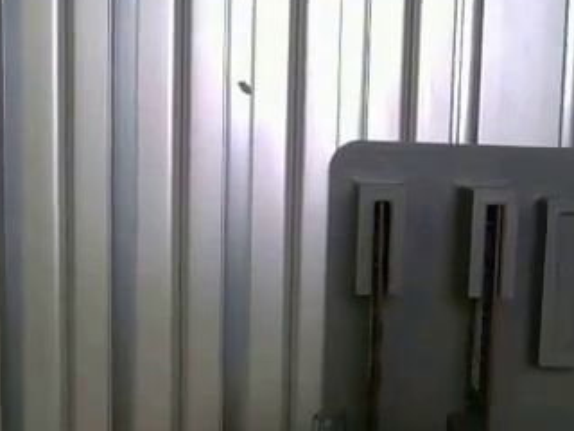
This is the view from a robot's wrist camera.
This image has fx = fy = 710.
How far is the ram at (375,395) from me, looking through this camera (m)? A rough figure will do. Approximately 0.24 m
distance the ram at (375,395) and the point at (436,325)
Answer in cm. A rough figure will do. Approximately 3 cm
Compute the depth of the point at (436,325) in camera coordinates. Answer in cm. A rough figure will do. Approximately 24 cm
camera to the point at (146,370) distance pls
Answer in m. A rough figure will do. Approximately 0.26 m
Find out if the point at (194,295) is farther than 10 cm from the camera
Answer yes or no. Yes
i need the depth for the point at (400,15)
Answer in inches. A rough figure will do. Approximately 10 in
